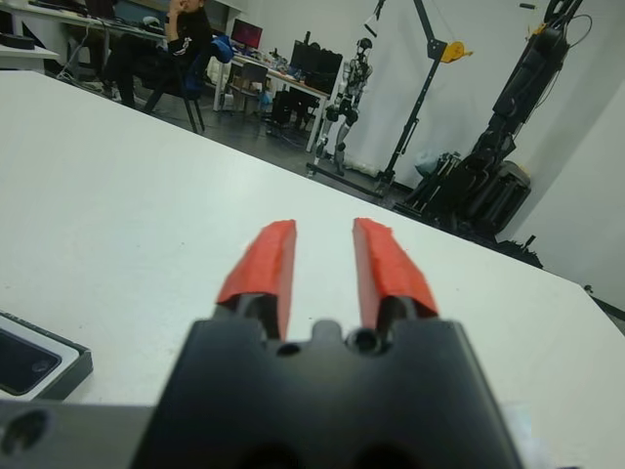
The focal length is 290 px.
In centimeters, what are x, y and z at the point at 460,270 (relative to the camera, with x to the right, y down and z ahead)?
(22.9, 2.9, 48.2)

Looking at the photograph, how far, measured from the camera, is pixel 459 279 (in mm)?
453

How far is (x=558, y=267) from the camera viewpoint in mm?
2401

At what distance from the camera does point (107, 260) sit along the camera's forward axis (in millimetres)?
262

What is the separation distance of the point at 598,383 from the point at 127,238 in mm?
562

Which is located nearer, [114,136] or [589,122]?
[114,136]

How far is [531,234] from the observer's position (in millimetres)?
2408

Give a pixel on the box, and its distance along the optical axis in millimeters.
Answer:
[57, 369], 158 millimeters

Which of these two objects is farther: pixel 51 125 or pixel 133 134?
pixel 133 134

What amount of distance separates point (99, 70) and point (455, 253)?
11.927ft

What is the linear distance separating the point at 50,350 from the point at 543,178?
9.983ft

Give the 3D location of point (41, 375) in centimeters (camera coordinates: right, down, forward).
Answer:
(-15.1, 6.6, 15.3)

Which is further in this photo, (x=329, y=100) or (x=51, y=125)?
(x=329, y=100)

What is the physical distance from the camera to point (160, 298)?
24.7 cm

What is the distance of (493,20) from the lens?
7.678 ft

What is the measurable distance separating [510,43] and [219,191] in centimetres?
304.5

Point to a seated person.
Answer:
(186, 30)

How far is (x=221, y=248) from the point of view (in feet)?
1.077

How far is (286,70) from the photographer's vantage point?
307.8 centimetres
